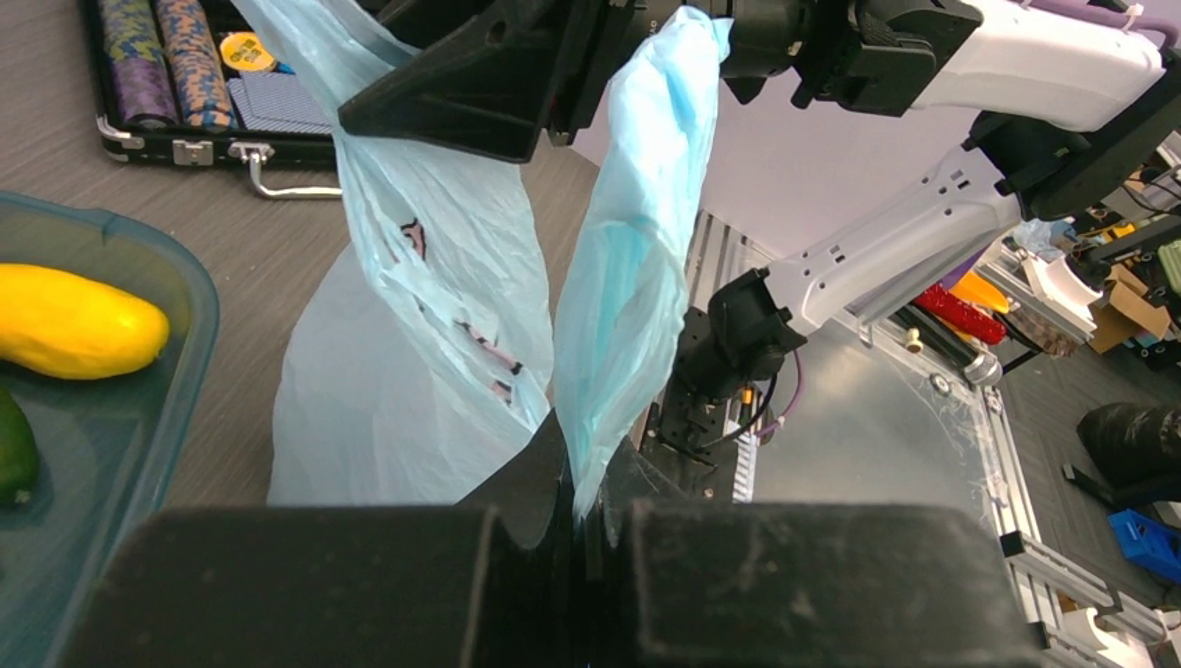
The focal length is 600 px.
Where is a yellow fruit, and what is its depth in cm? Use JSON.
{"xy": [84, 333], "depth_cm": 35.9}
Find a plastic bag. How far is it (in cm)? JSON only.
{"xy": [626, 295], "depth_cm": 8.9}
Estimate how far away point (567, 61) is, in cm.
23.4
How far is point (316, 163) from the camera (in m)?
0.567
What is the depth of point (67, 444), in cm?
36.8
